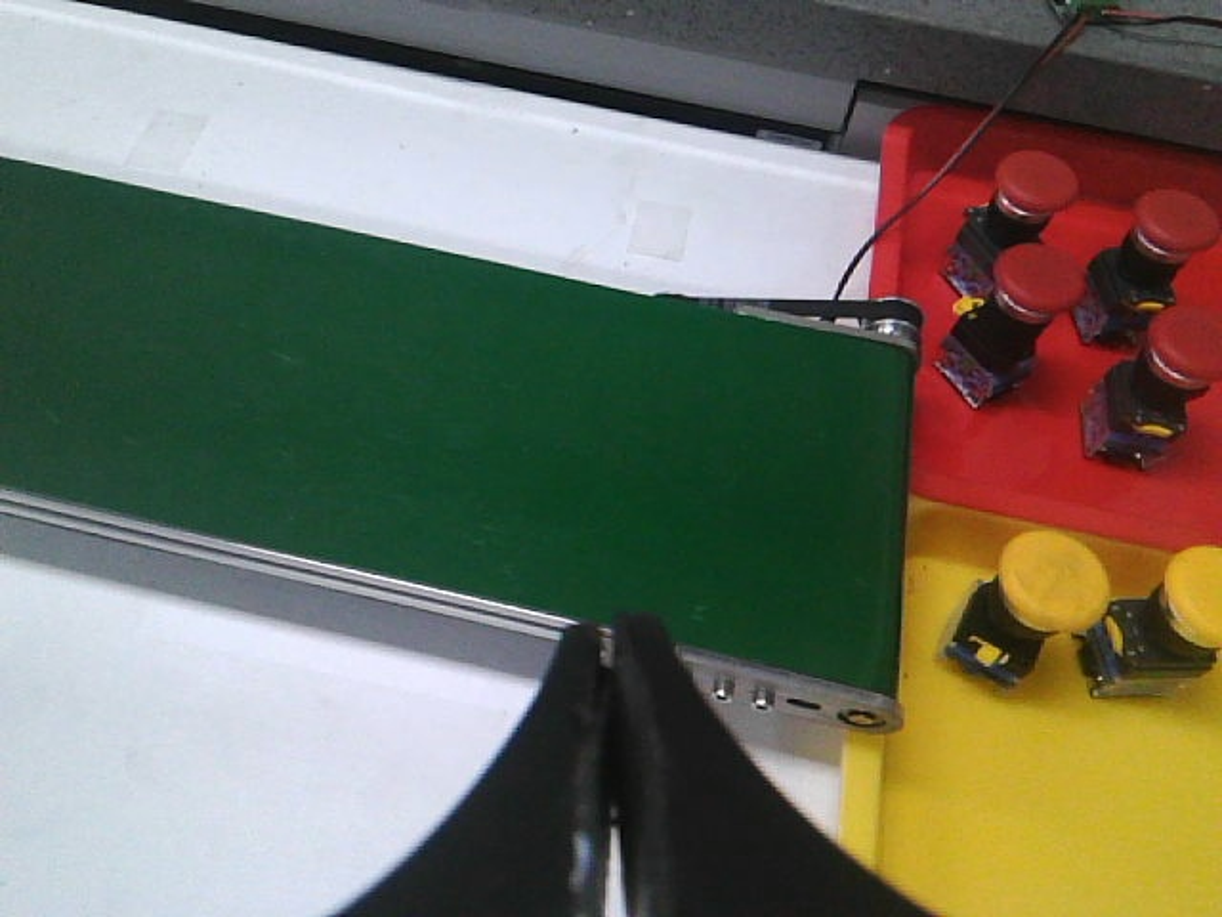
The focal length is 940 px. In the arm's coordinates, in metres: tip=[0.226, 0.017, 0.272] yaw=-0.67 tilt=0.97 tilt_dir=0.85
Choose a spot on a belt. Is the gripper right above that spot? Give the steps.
Belt: at (480, 423)
Where the gripper would land: below the image
Offset right in the image: about -0.042 m
Offset up in the image: about 0.170 m
Image right, in the arm's axes = (cos(yaw), sin(yaw)) = (cos(-0.67), sin(-0.67)) = (0.784, -0.621)
Image up, in the arm's axes = (-sin(yaw), cos(yaw)) = (0.621, 0.784)
Move = offset right * image right + offset up * image up = -0.042 * (0.784, -0.621) + 0.170 * (0.621, 0.784) = (0.073, 0.159) m
New position = tip + move = (0.226, 0.017) + (0.073, 0.159) = (0.299, 0.176) m
Length of the move = sqrt(0.073^2 + 0.159^2) = 0.175 m
Lined up (within 0.02 m)? 0.175 >= 0.02, so no
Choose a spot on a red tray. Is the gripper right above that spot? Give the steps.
Red tray: at (1070, 488)
Where the gripper would land: below the image
Offset right in the image: about 0.224 m
Offset up in the image: about 0.188 m
Image right, in the arm's axes = (cos(yaw), sin(yaw)) = (cos(-0.67), sin(-0.67)) = (0.784, -0.621)
Image up, in the arm's axes = (-sin(yaw), cos(yaw)) = (0.621, 0.784)
Move = offset right * image right + offset up * image up = 0.224 * (0.784, -0.621) + 0.188 * (0.621, 0.784) = (0.292, 0.008) m
New position = tip + move = (0.226, 0.017) + (0.292, 0.008) = (0.518, 0.025) m
Length of the move = sqrt(0.292^2 + 0.008^2) = 0.292 m
Lined up (within 0.02 m)? 0.292 >= 0.02, so no
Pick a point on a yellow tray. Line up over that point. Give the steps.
Yellow tray: at (1032, 805)
Where the gripper would land: below the image
Offset right in the image: about 0.170 m
Offset up in the image: about 0.049 m
Image right, in the arm's axes = (cos(yaw), sin(yaw)) = (cos(-0.67), sin(-0.67)) = (0.784, -0.621)
Image up, in the arm's axes = (-sin(yaw), cos(yaw)) = (0.621, 0.784)
Move = offset right * image right + offset up * image up = 0.170 * (0.784, -0.621) + 0.049 * (0.621, 0.784) = (0.164, -0.067) m
New position = tip + move = (0.226, 0.017) + (0.164, -0.067) = (0.390, -0.050) m
Length of the move = sqrt(0.164^2 + (-0.067)^2) = 0.177 m
Lined up to begin with (within 0.02 m)? 0.177 >= 0.02, so no
